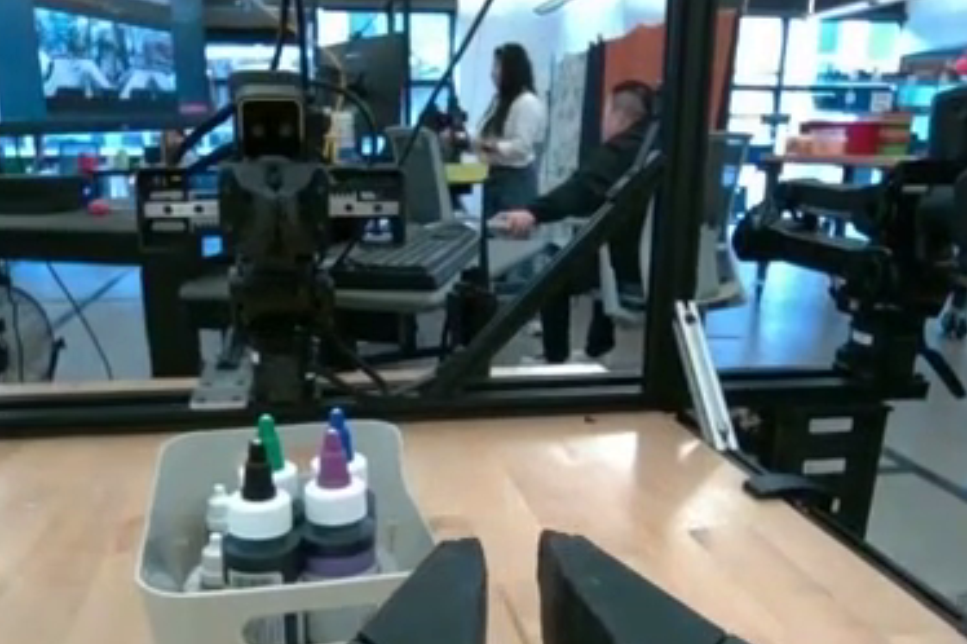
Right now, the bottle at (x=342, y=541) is 27 cm from the gripper tips.
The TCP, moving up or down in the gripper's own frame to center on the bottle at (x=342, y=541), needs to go 13 cm down.
